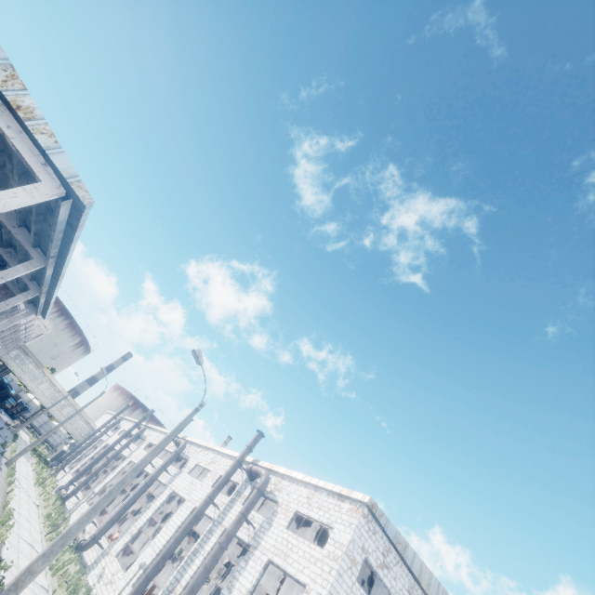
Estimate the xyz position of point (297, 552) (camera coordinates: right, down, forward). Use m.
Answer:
(-0.02, 12.71, 14.81)

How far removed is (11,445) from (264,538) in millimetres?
36660

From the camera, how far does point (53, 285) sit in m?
15.5

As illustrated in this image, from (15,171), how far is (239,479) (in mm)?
21828

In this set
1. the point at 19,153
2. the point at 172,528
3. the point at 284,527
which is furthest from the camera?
the point at 172,528

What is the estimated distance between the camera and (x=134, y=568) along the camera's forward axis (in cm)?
1959

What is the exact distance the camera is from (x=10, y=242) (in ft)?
55.3

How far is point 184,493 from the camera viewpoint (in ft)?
78.2

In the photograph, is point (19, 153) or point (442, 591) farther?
point (442, 591)

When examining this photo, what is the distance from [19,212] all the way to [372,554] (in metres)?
22.1

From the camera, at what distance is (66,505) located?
33.2 meters

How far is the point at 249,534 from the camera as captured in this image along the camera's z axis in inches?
679

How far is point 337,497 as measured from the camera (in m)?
16.3

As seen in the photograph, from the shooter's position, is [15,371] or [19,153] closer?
[19,153]

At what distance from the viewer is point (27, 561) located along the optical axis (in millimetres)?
15250

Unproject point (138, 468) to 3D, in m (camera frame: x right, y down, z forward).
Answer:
(-6.50, 7.00, 12.20)

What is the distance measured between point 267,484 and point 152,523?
43.1 feet

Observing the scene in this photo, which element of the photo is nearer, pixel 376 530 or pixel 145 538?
pixel 376 530

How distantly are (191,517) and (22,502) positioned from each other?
45.6 feet

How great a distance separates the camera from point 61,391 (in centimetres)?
5212

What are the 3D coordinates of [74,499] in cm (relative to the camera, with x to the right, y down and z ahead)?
(-2493, 2264, 3331)

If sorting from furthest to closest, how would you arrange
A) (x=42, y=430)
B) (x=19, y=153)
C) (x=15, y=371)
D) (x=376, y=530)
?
(x=42, y=430) → (x=15, y=371) → (x=376, y=530) → (x=19, y=153)

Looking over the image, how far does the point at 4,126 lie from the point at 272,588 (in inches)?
1724
